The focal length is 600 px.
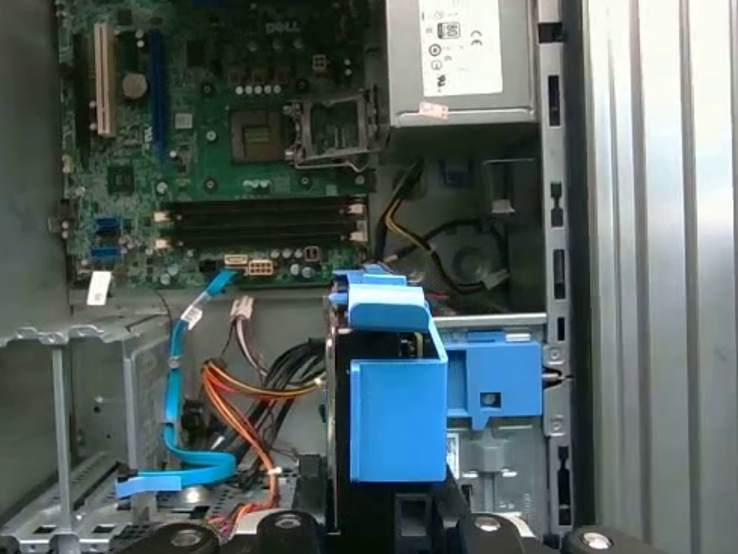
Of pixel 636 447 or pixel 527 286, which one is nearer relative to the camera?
pixel 527 286

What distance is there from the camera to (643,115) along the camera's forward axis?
0.485 m

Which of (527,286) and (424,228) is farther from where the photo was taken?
(424,228)

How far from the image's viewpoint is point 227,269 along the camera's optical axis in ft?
1.504

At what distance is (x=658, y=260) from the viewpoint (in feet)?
1.613

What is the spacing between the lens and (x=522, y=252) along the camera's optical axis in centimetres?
42.2

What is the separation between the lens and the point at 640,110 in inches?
19.10

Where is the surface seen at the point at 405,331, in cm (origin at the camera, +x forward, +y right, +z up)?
(13.0, 0.8, -1.2)

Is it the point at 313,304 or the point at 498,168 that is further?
the point at 313,304

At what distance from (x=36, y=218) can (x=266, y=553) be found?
402 millimetres

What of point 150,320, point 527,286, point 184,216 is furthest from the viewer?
point 184,216

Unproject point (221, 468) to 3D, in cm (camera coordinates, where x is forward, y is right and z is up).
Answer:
(33.5, -8.3, -10.8)

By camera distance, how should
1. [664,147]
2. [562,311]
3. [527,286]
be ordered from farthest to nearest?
[664,147], [527,286], [562,311]

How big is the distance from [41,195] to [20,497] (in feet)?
0.692

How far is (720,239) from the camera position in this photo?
0.492m

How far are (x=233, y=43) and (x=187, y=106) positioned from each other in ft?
0.199

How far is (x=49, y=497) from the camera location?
1.266 ft

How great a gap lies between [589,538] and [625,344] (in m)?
0.420

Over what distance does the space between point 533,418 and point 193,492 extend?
248mm

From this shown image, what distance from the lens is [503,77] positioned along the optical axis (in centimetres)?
32.3

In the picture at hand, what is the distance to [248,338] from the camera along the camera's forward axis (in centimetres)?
46.3

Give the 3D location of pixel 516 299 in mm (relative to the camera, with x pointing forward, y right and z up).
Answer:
(427, 103, -16)

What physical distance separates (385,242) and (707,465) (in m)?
0.321
